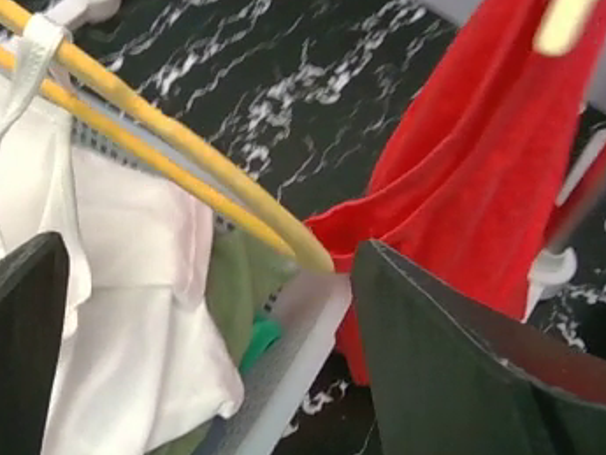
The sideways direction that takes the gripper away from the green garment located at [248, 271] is left.
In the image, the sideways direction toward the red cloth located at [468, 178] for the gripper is right.
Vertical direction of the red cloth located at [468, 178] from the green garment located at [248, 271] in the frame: up
